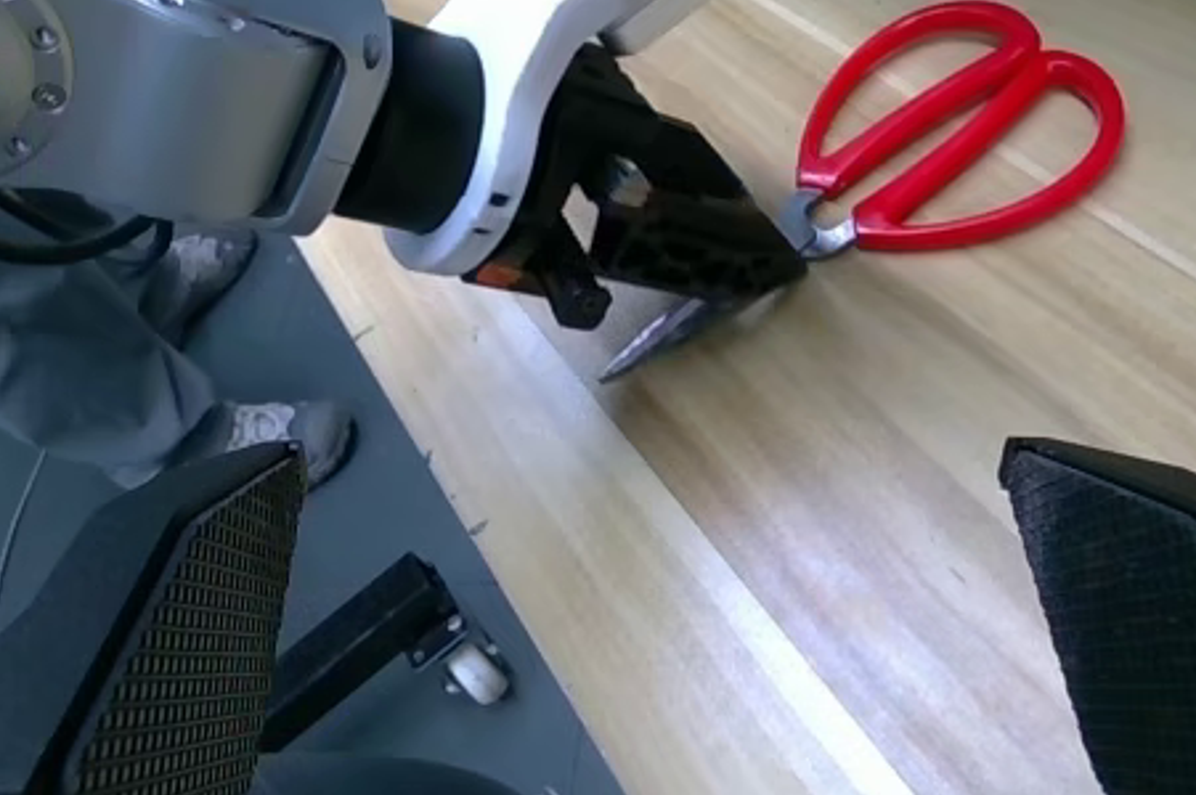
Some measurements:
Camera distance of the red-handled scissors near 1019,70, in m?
0.316 meters
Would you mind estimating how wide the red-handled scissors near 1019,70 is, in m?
0.090 meters
